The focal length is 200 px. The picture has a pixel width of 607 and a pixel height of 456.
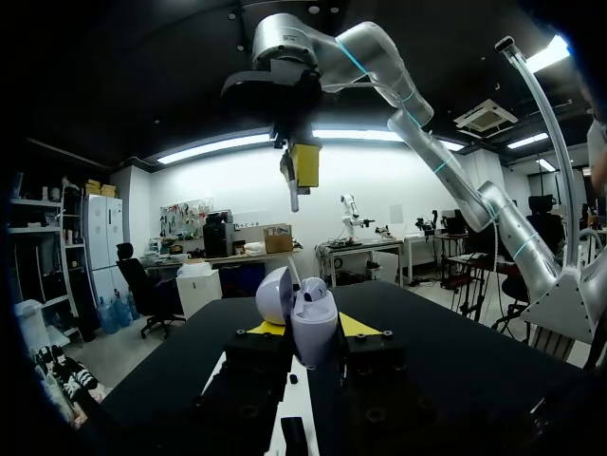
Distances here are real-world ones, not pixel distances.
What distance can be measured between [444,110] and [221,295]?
5.039m

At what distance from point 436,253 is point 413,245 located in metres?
0.511

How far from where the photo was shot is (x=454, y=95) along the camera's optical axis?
2270 millimetres

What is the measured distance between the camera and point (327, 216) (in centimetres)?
316.9

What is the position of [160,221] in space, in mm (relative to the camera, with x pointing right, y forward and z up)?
(-2887, 2855, 322)

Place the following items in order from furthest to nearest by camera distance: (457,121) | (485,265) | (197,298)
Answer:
(457,121), (197,298), (485,265)

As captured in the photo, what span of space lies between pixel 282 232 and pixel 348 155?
6.076ft

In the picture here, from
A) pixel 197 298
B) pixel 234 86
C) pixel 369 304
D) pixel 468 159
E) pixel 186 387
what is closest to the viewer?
pixel 234 86

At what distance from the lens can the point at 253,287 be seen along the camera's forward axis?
2.727 m

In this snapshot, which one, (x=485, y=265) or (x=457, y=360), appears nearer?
(x=457, y=360)

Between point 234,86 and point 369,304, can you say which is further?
point 369,304

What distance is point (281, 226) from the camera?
97.88 inches

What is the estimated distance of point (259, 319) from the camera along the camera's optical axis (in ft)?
1.615

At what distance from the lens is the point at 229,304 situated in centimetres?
62.0

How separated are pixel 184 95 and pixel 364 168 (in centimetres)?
325.3

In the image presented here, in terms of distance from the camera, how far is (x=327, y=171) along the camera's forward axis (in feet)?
10.502

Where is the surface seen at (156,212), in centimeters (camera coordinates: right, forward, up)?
(-302.3, 285.9, 50.8)

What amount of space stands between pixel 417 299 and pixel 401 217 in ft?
8.356

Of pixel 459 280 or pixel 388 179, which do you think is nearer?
pixel 459 280

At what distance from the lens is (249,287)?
106.68 inches

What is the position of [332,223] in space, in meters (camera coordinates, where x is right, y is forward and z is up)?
(0.238, 3.171, 0.247)

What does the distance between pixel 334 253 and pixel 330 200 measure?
119.3 cm

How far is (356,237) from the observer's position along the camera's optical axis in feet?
9.519
